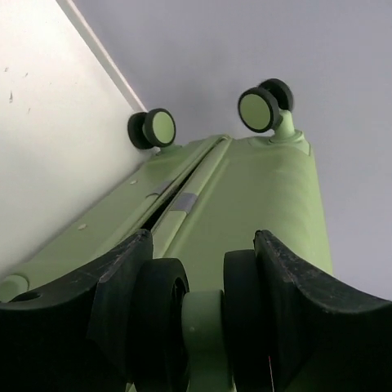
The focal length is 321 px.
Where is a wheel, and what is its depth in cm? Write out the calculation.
Pixel: (159, 314)
Edges: (128, 325), (180, 325)
Size in pixels = 180 - 128 = 52 px
True size ≈ 1.7 cm
Distance from the camera = focal length * true size / size in pixels = 321 * 1.7 / 52 = 10.5 cm
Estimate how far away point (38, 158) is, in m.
0.324
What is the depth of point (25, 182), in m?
0.310
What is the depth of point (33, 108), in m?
0.322
